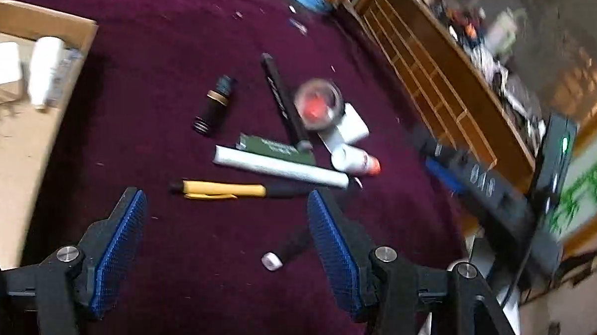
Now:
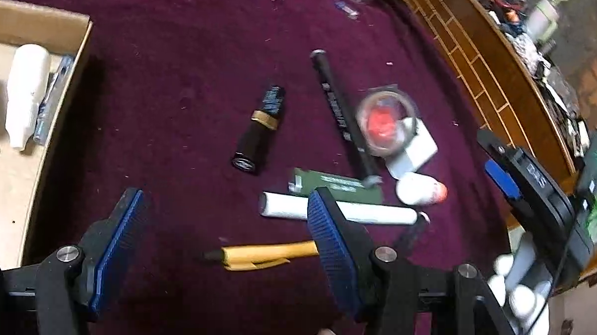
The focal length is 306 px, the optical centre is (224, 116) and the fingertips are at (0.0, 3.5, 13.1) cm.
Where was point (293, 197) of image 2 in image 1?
[238, 152]
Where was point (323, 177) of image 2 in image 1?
[263, 140]
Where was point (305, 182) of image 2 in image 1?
[249, 144]
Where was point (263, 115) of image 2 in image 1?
[217, 95]
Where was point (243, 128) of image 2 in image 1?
[202, 104]
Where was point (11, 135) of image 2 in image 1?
[33, 99]
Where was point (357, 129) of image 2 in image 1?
[294, 109]
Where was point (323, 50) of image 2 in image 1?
[270, 54]
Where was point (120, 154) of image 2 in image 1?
[112, 118]
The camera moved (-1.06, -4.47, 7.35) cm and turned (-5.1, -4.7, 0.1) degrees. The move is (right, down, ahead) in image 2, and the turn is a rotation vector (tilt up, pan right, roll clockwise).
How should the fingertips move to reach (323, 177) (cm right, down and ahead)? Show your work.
Same point in image 1: (263, 140)
Lens distortion: small
With the camera's turn undone = (263, 140) rotated by (5.1, 4.7, -0.1) degrees = (289, 113)
Shift in y = 113 - 177 = -64 px
Pixels from centre = 113 - 116 = -3 px
Depth = (focal length * move down - pixels from centre * move ahead) / shift = (306 * (-4.47) - (-3) * 7.35) / (-64) = (-1367.82 - (-22.05)) / (-64) = -1345.77 / (-64) = 21.0 cm
Right of the camera ~ 7.2 cm
Down from the camera ~ 4.5 cm
From the fingertips = (right, down, depth) - fingertips = (7.2, 4.5, 21.0) - (0.0, 3.5, 13.1) = (7.2, 1.0, 7.9) cm
Is that point where the fingertips would close? no
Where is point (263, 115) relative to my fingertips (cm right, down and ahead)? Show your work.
Same point in image 1: (217, 95)
Lens distortion: small
With the camera's turn undone = (217, 95) rotated by (5.1, 4.7, -0.1) degrees = (242, 67)
Shift in y = 67 - 115 = -48 px
Pixels from centre = 67 - 116 = -49 px
Depth = (focal length * move down - pixels from centre * move ahead) / shift = (306 * (-4.47) - (-49) * 7.35) / (-48) = (-1367.82 - (-360.15)) / (-48) = -1007.67 / (-48) = 21.0 cm
Right of the camera = (x - centre x) * depth / focal length = (263 - 224) * 21.0 / 306 = 2.7 cm
Down from the camera = (y - centre y) * depth / focal length = (115 - 116) * 21.0 / 306 = -0.1 cm
From the fingertips = (right, down, depth) - fingertips = (2.7, -0.1, 21.0) - (0.0, 3.5, 13.1) = (2.7, -3.6, 7.9) cm
Is that point where the fingertips would close? no
